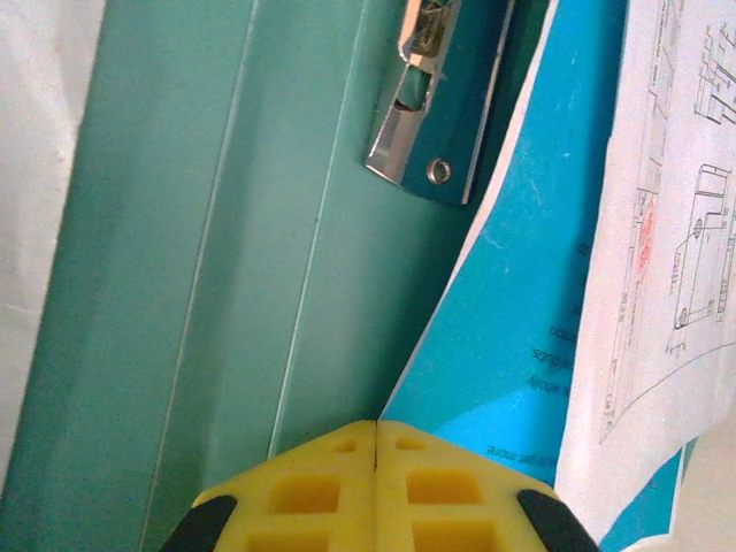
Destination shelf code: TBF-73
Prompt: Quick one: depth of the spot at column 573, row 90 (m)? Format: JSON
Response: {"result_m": 0.11}

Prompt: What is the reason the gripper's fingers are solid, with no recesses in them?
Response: The fingers are not solid, as they have several recesses in them.

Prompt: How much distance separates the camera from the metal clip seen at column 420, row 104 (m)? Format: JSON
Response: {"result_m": 0.09}

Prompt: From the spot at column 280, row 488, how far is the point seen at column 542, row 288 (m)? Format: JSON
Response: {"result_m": 0.08}

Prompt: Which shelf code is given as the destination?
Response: TBF-73

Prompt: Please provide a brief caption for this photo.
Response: Gripper above a folder and papers

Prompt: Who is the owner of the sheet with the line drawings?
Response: The photo cannot tell.

